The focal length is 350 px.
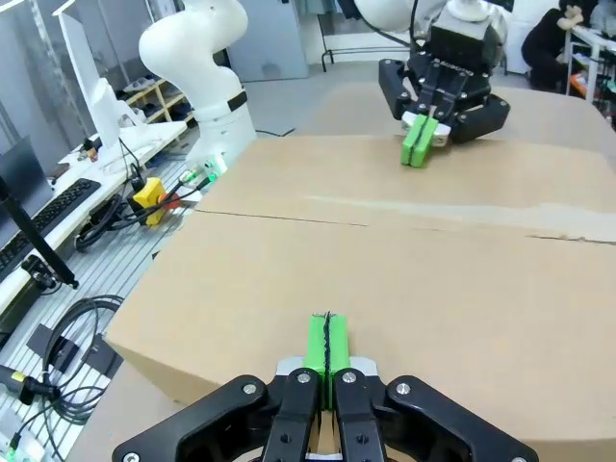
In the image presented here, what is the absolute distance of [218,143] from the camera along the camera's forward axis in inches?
26.55

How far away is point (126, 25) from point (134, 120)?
7.411 ft

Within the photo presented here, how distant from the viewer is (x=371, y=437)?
7.8 centimetres

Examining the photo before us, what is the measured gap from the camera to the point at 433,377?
0.450 ft

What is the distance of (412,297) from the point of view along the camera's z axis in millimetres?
171

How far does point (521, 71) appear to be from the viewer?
291.7 centimetres

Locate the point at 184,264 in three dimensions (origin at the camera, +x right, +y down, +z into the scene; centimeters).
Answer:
(-8.4, 1.7, 22.6)

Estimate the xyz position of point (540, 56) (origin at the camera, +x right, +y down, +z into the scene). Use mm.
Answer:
(2077, -1638, 2312)

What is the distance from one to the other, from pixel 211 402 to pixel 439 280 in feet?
0.431

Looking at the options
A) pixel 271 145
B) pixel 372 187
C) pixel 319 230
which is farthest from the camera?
pixel 271 145

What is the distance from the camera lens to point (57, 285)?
627 mm

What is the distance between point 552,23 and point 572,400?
3.411 metres

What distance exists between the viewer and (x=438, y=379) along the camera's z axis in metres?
0.136

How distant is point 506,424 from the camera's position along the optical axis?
0.113 meters

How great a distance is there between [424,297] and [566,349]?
0.079 meters

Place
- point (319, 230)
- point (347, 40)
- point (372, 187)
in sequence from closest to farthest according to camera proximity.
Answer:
point (319, 230)
point (372, 187)
point (347, 40)

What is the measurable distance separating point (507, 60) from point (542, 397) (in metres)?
4.006

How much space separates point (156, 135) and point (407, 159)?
91.8 cm

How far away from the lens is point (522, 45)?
8.284ft

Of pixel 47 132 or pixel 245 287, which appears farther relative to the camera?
pixel 47 132

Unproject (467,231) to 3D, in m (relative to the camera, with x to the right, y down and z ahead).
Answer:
(0.096, -0.005, 0.196)

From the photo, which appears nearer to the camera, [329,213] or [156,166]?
[329,213]
